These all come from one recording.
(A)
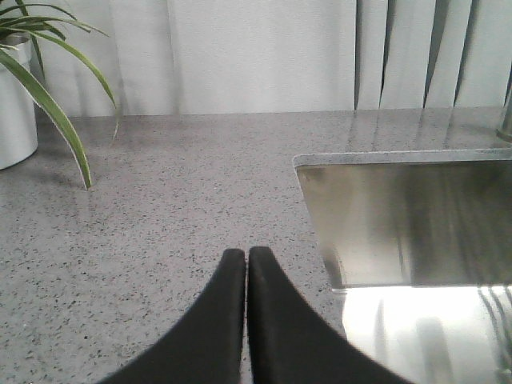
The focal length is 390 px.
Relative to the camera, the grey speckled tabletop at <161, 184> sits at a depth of 41 cm.
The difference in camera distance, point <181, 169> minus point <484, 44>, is -16 cm.
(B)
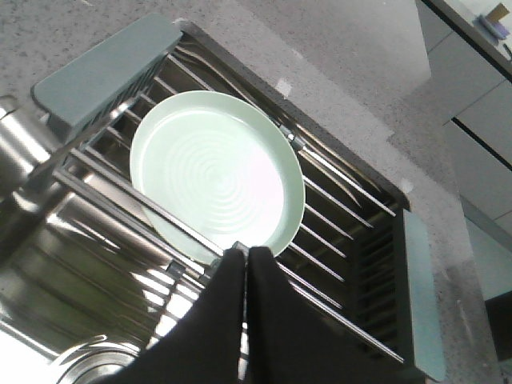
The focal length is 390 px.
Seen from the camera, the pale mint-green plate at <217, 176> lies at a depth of 40 cm.
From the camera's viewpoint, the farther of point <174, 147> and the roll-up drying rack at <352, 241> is the roll-up drying rack at <352, 241>.
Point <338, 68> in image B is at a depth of 62 cm.
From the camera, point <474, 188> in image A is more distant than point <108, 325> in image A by 25 cm.
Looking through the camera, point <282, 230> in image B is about 40 cm away.
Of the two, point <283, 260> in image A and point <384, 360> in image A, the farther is point <283, 260> in image A.
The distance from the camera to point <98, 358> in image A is 22 cm.
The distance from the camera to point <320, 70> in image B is 58 cm.
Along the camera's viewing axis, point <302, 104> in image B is 49 cm out.
